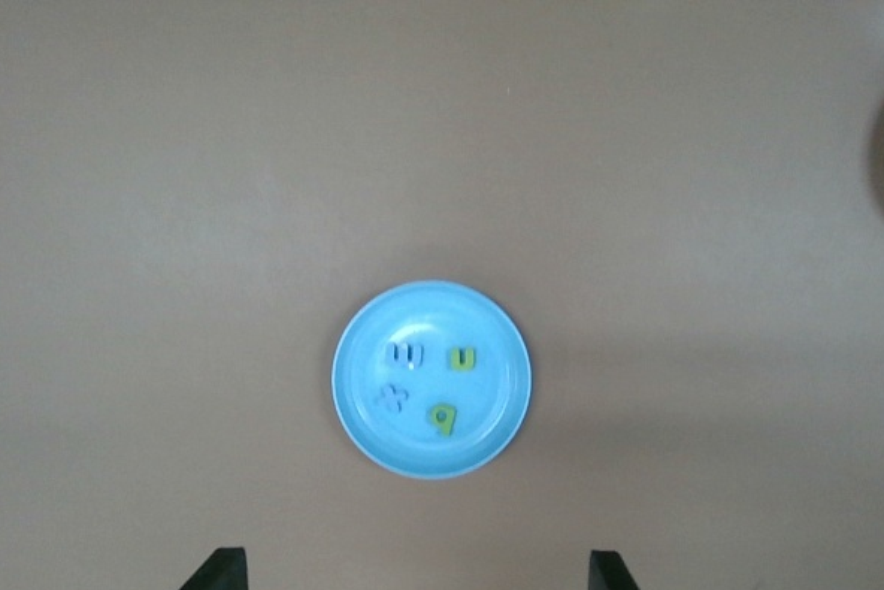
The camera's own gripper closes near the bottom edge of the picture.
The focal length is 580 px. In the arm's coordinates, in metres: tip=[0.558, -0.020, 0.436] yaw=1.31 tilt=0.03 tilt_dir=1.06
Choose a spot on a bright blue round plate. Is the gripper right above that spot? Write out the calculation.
Bright blue round plate: pixel (430, 362)
Going straight down, the gripper lands at: (432, 384)
Gap right in the picture ≈ -0.001 m
Gap up in the picture ≈ 0.024 m
Picture right, in the arm's axes = (cos(yaw), sin(yaw)) = (cos(1.31), sin(1.31)) = (0.258, 0.966)
Picture up, in the arm's axes = (-sin(yaw), cos(yaw)) = (-0.966, 0.258)
Move = gap right * picture right + gap up * picture up = -0.001 * (0.258, 0.966) + 0.024 * (-0.966, 0.258) = (-0.023, 0.005) m
Target = tip + move = (0.558, -0.020) + (-0.023, 0.005) = (0.535, -0.015) m
Length of the move = sqrt((-0.023)^2 + 0.005^2) = 0.024 m
Lined up (within 0.02 m)? 0.024 >= 0.02, so no
